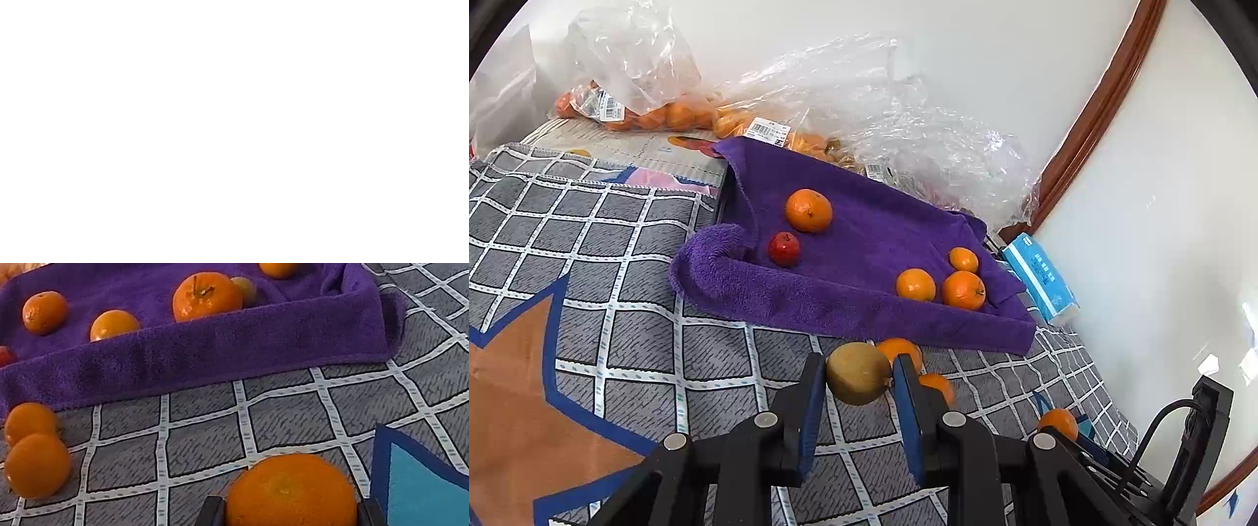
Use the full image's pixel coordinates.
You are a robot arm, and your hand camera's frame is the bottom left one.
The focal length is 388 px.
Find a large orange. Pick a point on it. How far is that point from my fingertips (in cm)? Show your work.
Where the fingertips would meet: at (294, 516), depth ≈ 12.9 cm
Large orange: at (292, 515), depth ≈ 10.0 cm
Ahead = object depth − fingertip depth = 10.0 − 12.9 = -2.9 cm
Right of the fingertips ≈ -0.1 cm
Down from the fingertips ≈ -0.9 cm
Straight-line distance = √(ahead² + right² + down²) = √((-2.9)² + (-0.1)² + (-0.9)²) = 3.0 cm
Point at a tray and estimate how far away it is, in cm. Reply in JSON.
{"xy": [184, 360], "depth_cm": 19.9}
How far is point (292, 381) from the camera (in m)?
0.20
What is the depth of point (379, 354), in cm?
20.4
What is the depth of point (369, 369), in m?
0.20
